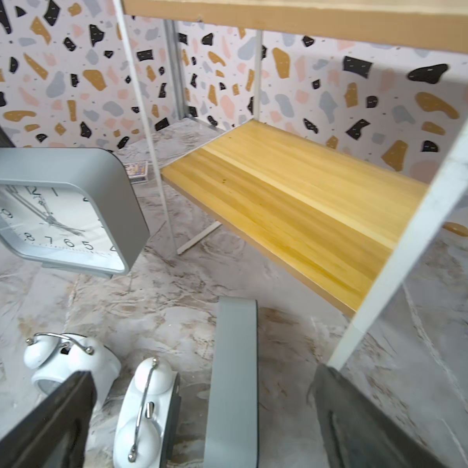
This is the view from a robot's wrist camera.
(1) Quick one: fingertip distance to the clock at [60, 210]?
[1] 185 mm
[2] 103 mm
Solution: 1
